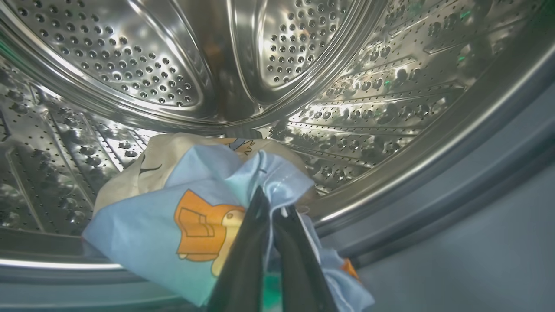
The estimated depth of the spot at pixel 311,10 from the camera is 27.9 cm.
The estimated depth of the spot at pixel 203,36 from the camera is 27.7 cm.
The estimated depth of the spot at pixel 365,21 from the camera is 27.1 cm.
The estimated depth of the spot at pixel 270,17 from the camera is 27.6 cm.
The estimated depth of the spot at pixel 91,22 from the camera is 24.5 cm.
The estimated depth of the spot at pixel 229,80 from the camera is 32.1 cm.
